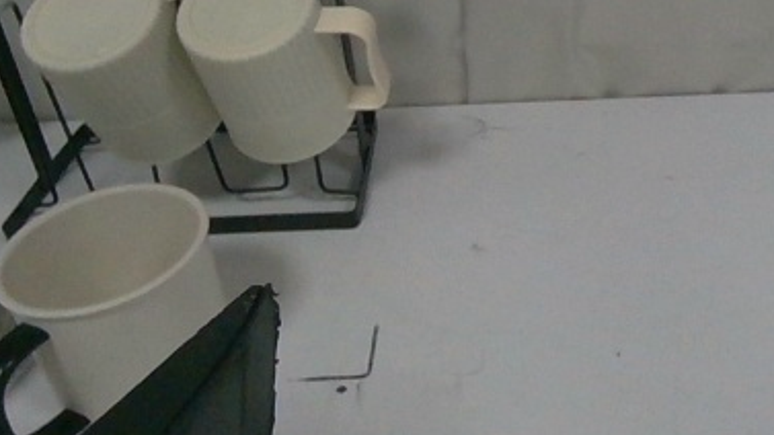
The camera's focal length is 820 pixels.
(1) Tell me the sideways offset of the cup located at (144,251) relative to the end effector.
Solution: Left 202 mm.
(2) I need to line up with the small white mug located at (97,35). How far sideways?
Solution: Left 225 mm.
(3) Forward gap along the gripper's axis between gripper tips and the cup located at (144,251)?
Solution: About 256 mm.
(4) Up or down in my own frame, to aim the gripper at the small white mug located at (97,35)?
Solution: Down.
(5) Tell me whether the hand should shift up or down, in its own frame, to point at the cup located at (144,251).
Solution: Down.
